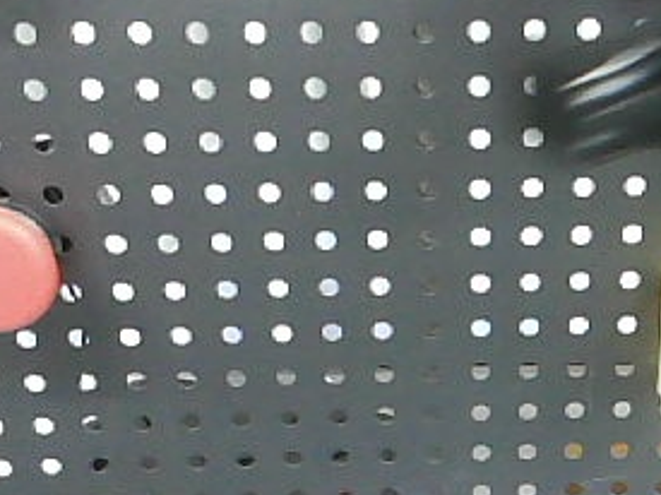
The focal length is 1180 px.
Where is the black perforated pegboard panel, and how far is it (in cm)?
(212, 438), 39.1 cm
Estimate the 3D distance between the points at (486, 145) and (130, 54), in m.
0.105
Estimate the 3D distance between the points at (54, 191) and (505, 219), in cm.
13.5
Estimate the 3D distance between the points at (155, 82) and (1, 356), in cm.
10.6
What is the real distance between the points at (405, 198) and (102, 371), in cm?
11.3
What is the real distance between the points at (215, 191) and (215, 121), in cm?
2.1
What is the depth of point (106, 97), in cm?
34.1
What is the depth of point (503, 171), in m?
0.358
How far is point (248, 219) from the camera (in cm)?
35.8
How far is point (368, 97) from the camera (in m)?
0.344
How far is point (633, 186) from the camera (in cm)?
35.9
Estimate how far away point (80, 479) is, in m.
0.396
